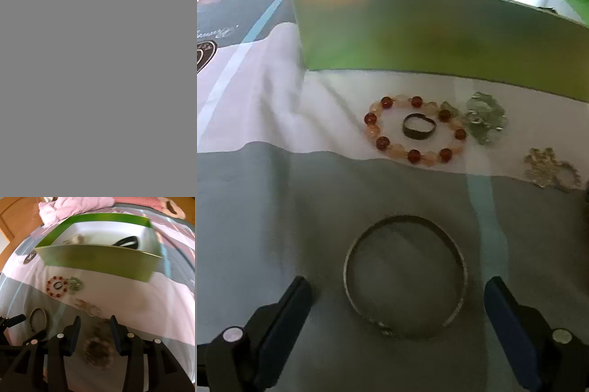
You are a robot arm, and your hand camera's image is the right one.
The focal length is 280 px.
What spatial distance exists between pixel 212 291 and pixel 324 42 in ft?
0.560

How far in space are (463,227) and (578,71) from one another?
0.527 ft

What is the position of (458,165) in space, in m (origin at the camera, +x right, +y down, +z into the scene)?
(0.038, -0.018, 0.159)

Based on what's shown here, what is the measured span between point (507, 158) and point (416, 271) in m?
0.091

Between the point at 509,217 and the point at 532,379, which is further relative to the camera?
the point at 509,217

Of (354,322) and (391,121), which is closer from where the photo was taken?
(354,322)

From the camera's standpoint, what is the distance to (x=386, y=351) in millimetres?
114

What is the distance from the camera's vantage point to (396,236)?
138mm

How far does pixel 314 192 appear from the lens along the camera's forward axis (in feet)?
0.481

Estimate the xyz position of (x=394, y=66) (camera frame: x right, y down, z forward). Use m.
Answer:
(0.001, -0.095, 0.188)

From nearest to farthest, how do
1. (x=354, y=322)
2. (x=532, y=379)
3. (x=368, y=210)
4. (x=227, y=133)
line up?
1. (x=532, y=379)
2. (x=354, y=322)
3. (x=368, y=210)
4. (x=227, y=133)

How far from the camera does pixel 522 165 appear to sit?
161 millimetres

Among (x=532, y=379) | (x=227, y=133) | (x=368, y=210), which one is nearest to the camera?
(x=532, y=379)

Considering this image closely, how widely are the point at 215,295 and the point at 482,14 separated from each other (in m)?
0.226

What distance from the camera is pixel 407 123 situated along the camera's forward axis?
0.169 meters

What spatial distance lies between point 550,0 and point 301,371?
45.2 cm

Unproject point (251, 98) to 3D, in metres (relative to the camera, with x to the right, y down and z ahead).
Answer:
(-0.104, -0.073, 0.177)

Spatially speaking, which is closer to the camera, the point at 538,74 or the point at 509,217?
the point at 509,217

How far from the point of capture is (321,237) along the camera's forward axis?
0.446 ft

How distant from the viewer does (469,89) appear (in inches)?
7.41

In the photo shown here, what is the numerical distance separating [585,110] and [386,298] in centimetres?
22.2

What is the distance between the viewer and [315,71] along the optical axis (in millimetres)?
190

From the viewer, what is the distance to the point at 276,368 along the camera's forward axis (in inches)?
2.47
